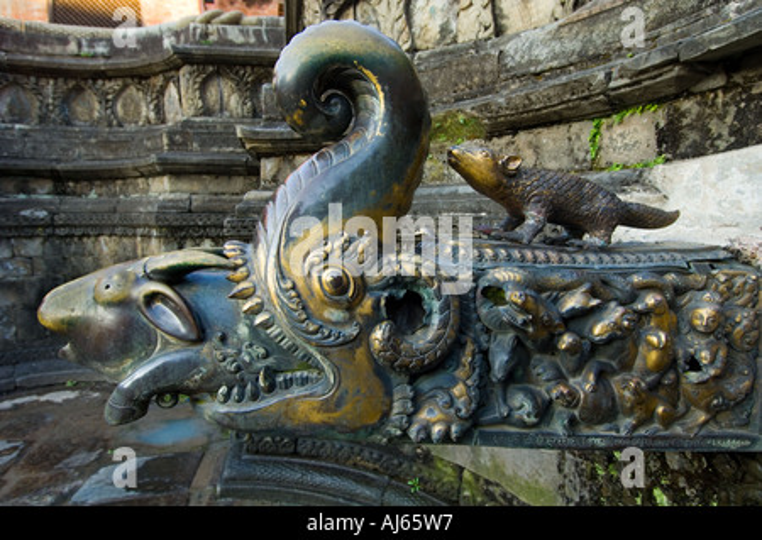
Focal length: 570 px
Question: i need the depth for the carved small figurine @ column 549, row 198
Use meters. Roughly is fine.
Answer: 0.66 m

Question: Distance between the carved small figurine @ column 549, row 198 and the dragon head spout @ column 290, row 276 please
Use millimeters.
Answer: 318 mm

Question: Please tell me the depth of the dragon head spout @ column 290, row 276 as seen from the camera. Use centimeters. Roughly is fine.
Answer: 53 cm

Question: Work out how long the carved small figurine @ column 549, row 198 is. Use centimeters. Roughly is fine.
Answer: 27 cm

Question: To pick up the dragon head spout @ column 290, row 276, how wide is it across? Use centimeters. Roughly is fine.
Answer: 22 cm

